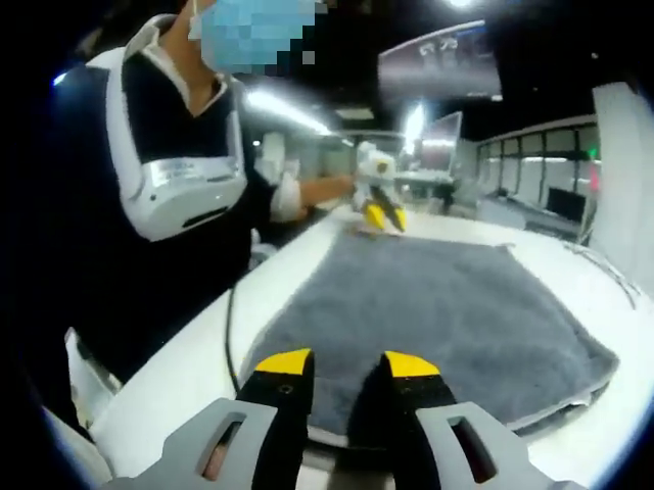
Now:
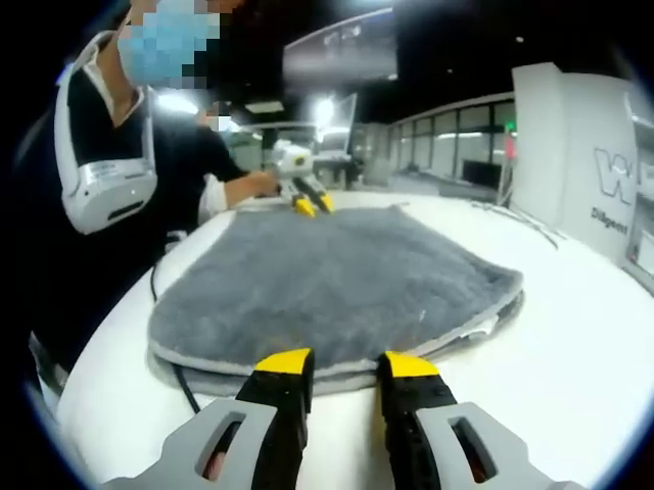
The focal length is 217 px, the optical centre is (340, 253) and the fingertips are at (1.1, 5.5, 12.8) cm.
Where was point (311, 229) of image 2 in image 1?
[423, 260]
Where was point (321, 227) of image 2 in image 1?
[436, 263]
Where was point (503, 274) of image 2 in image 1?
[602, 353]
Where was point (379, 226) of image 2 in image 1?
[490, 266]
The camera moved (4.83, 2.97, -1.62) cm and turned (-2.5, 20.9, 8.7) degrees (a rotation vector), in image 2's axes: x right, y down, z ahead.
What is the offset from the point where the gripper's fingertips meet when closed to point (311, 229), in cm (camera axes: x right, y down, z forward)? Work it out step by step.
In image 1: (423, 260)
Lens distortion: too large to triangulate
Depth by eye ≈ 32.2 cm
Right of the camera = (x - centre x) · depth / focal length = (311 - 340) · 32.2 / 217 = -4.3 cm
Down from the camera = (y - centre y) · depth / focal length = (229 - 253) · 32.2 / 217 = -3.6 cm
Offset = (right, down, depth) - fingertips = (-4.3, -3.6, 32.2) - (1.1, 5.5, 12.8) = (-5.4, -9.1, 19.4) cm
Between the fingers? no
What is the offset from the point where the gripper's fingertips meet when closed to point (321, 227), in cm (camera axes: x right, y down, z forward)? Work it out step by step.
In image 1: (436, 263)
Lens distortion: too large to triangulate
Depth by eye ≈ 33.0 cm
Right of the camera = (x - centre x) · depth / focal length = (321 - 340) · 33.0 / 217 = -2.9 cm
Down from the camera = (y - centre y) · depth / focal length = (227 - 253) · 33.0 / 217 = -4.0 cm
Offset = (right, down, depth) - fingertips = (-2.9, -4.0, 33.0) - (1.1, 5.5, 12.8) = (-4.0, -9.5, 20.2) cm
Between the fingers? no
